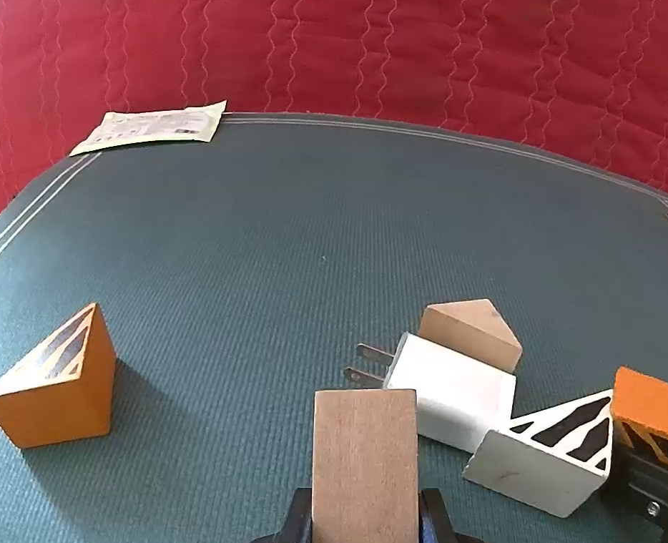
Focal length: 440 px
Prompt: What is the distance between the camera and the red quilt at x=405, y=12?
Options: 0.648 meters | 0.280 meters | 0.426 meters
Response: 0.426 meters

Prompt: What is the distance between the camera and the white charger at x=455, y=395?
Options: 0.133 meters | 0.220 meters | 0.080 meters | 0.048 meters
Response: 0.133 meters

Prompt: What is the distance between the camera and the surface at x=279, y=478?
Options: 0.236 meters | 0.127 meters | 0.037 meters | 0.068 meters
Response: 0.127 meters

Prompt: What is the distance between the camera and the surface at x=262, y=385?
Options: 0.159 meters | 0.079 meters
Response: 0.159 meters

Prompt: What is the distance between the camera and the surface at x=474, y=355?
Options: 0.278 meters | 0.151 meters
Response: 0.151 meters

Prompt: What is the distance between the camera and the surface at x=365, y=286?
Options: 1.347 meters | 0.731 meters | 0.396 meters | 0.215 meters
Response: 0.215 meters

